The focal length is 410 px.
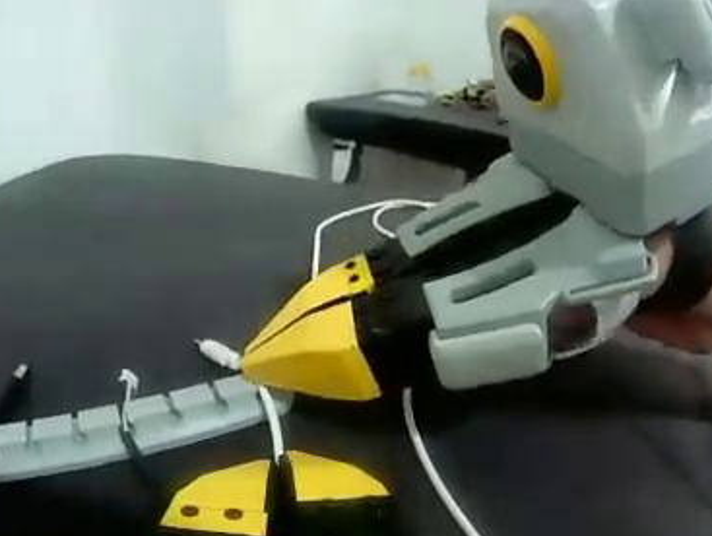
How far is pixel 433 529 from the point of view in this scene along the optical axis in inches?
4.12

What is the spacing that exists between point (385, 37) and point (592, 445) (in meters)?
1.607

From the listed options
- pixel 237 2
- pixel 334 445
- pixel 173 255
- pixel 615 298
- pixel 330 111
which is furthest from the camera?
pixel 330 111

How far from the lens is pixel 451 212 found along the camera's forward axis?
0.511 ft

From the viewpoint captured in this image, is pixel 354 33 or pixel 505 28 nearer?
pixel 505 28

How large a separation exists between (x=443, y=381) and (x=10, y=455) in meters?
0.138

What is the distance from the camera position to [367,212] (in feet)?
1.074

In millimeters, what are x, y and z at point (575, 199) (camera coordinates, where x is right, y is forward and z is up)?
(72, 119, 22)

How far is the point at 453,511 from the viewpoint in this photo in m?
0.111

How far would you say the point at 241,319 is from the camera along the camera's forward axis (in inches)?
7.29

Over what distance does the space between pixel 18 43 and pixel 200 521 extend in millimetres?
486

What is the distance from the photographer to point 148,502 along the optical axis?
3.80 inches

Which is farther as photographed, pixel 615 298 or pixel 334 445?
pixel 334 445

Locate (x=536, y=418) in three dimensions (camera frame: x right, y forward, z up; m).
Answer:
(0.077, 0.150, -0.059)

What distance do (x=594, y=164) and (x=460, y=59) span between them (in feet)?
6.291

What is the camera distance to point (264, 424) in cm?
13.3

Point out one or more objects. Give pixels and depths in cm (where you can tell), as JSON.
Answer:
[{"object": "white wire", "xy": [435, 482]}, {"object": "rack", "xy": [115, 426], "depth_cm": 10.8}]

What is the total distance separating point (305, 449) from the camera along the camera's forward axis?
0.127m
